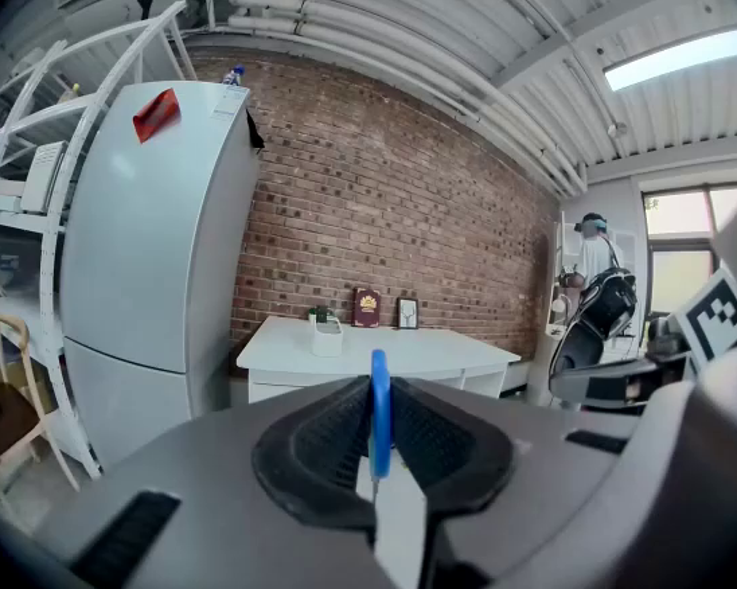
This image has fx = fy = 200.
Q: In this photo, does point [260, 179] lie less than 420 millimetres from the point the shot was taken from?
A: nope
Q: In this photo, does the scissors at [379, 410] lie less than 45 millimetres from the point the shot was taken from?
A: nope
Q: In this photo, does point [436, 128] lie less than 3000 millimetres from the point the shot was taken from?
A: yep
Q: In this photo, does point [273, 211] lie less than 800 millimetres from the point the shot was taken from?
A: nope
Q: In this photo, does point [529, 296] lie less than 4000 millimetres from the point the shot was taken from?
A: yep
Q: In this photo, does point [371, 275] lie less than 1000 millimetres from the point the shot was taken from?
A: nope
